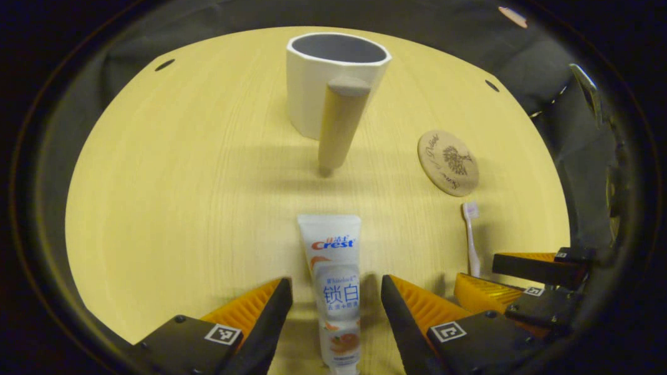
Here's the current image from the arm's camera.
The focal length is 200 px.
I need to know if the toothpaste seen at (335, 289) is closer than 200 mm to the camera.
1: Yes 2: No
Answer: 1
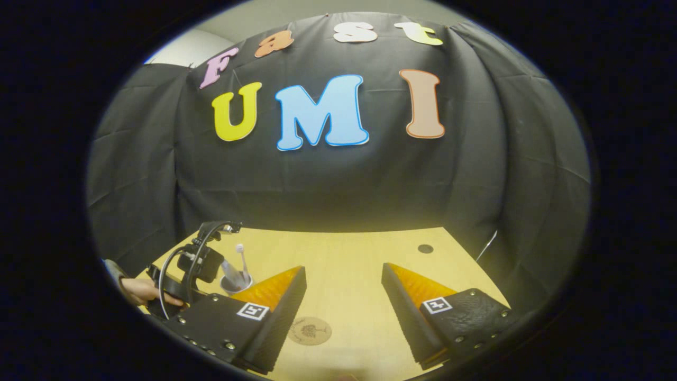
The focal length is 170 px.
I need to know if the point at (477, 212) is closer than 330 mm to the camera.
1: Yes 2: No
Answer: 2
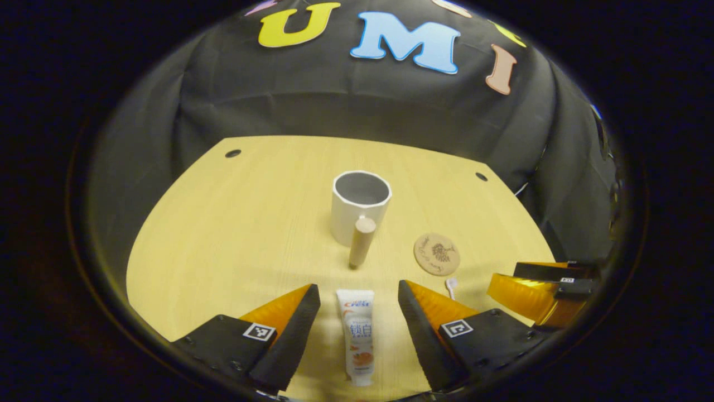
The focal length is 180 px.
I need to know if the point at (429, 174) is closer than 230 mm to the camera.
1: No 2: Yes
Answer: 1
